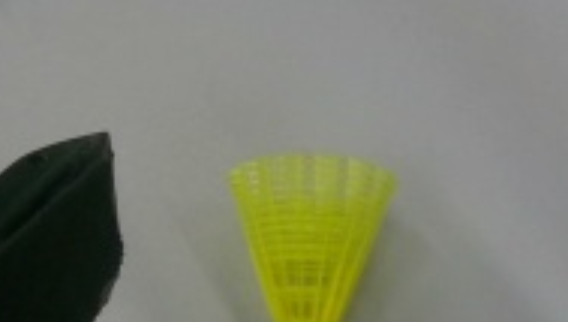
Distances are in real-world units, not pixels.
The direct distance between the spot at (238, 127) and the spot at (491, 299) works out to 13.1 centimetres.
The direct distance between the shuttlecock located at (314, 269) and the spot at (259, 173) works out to 3.8 centimetres.
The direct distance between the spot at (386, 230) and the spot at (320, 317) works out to 6.5 centimetres.
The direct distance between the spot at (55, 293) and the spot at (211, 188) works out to 20.3 centimetres.
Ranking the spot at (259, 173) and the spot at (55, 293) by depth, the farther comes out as the spot at (259, 173).
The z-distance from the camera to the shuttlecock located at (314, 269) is 22.3 centimetres.
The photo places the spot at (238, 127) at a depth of 29.9 centimetres.
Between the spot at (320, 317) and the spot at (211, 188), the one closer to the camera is the spot at (320, 317).
